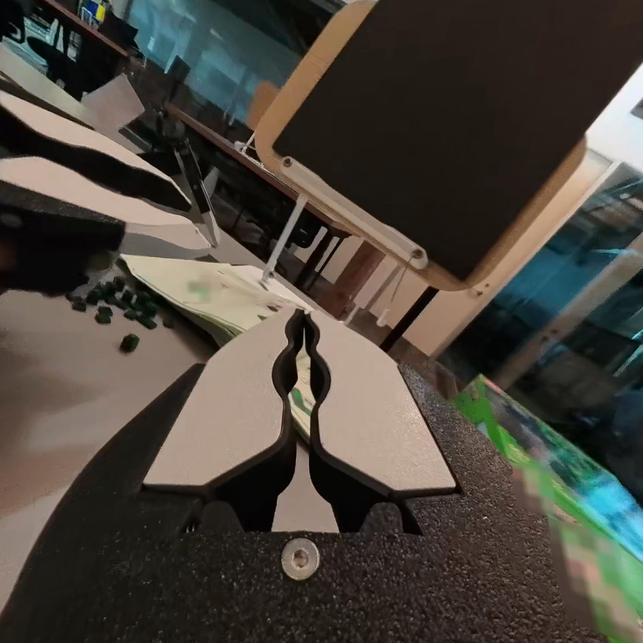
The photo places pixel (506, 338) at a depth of 361 centimeters.
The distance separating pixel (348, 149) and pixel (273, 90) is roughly 169 centimeters.
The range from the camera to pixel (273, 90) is 174 centimeters.
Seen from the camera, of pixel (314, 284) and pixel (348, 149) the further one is pixel (314, 284).
